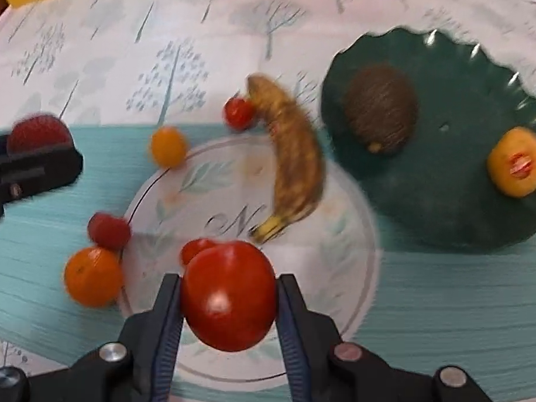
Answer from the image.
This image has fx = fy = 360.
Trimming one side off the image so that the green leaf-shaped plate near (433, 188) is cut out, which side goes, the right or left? right
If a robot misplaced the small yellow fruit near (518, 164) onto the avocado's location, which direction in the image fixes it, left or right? right
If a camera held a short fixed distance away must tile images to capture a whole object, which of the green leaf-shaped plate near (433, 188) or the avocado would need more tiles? the green leaf-shaped plate
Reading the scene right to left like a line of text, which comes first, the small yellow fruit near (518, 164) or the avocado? the small yellow fruit
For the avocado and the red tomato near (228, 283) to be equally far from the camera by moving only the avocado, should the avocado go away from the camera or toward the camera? toward the camera
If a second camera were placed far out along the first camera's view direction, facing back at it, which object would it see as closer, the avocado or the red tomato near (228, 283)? the avocado
